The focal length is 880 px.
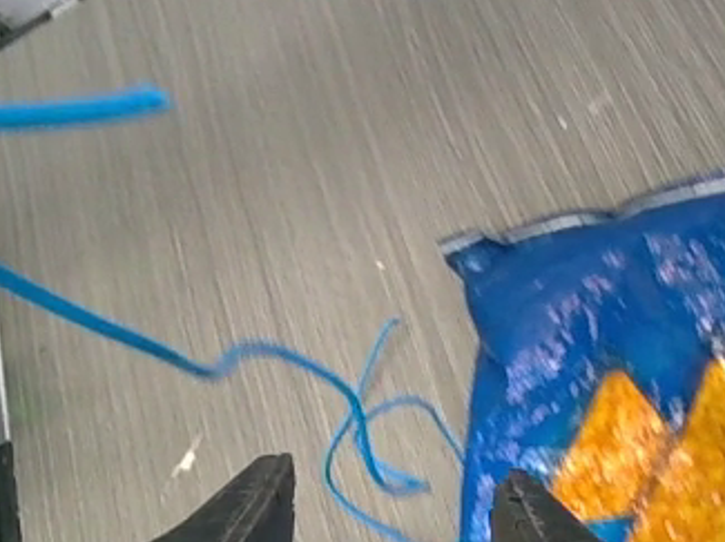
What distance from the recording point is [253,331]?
414 millimetres

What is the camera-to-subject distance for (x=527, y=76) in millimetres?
407

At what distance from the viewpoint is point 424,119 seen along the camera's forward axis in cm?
42.2

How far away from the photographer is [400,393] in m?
0.37

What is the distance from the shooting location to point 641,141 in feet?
1.21

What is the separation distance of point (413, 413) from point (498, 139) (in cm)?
13.0

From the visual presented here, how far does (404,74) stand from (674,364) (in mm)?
211

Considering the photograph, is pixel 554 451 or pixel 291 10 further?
pixel 291 10

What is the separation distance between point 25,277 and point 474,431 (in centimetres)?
29.0

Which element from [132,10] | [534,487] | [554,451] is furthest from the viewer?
[132,10]

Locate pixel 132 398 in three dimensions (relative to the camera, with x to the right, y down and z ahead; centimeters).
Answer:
(-11.2, 6.3, 42.9)

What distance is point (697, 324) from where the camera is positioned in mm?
293

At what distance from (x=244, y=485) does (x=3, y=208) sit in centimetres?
44.6

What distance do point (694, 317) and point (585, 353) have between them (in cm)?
3.9

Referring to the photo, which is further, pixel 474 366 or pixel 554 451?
pixel 474 366

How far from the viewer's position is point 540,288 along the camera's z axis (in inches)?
12.60

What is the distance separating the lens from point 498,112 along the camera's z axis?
1.330ft

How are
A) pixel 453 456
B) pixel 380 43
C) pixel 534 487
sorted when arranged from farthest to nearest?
pixel 380 43, pixel 453 456, pixel 534 487

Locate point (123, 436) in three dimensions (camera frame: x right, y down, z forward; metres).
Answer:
(-0.115, 0.080, 0.422)

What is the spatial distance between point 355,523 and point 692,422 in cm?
14.3

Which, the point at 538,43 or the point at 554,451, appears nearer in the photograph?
the point at 554,451

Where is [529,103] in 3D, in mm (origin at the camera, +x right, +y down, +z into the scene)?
(75, -74, 400)

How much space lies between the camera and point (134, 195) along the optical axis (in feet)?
1.58
